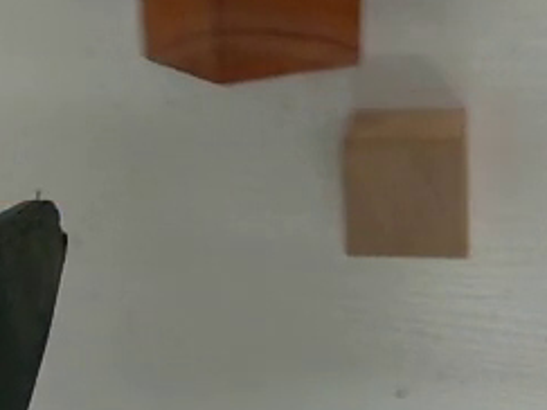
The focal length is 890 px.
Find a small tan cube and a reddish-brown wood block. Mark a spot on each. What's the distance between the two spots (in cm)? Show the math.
Small tan cube: at (406, 158), depth ≈ 21.0 cm
Reddish-brown wood block: at (230, 19), depth ≈ 20.9 cm
Difference across the image ≈ 5.3 cm
Depth difference = 21.0 - 20.9 = 0.1 cm
Straight-line distance = √(difference across the image² + depth difference²) = √(5.3² + 0.1²) = 5.3 cm
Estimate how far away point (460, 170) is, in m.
0.209
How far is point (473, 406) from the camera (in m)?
0.254
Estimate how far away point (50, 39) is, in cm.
24.6
